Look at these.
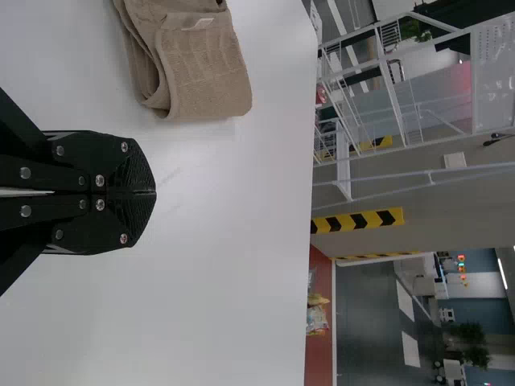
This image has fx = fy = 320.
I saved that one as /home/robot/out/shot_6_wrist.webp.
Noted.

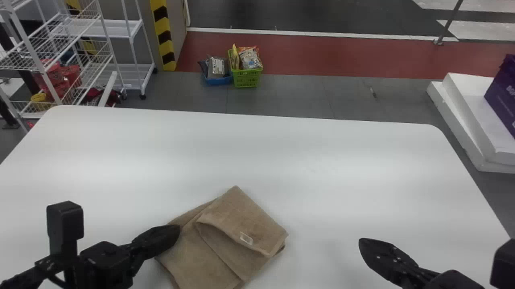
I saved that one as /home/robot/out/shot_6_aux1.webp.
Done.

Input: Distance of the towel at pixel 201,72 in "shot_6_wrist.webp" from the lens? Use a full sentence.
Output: The towel at pixel 201,72 in "shot_6_wrist.webp" lies at roughly 0.36m from the camera.
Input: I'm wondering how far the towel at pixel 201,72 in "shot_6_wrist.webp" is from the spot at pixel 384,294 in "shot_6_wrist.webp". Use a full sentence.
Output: Taking depth into account, the spot at pixel 384,294 in "shot_6_wrist.webp" and the towel at pixel 201,72 in "shot_6_wrist.webp" are 5.40m apart.
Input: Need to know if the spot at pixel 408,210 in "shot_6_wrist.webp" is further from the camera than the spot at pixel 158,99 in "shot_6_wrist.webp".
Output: Yes
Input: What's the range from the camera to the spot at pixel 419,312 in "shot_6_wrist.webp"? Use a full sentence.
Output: From where the picture was taken, the spot at pixel 419,312 in "shot_6_wrist.webp" is about 8.18m away.
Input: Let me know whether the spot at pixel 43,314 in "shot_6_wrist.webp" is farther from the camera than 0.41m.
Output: No
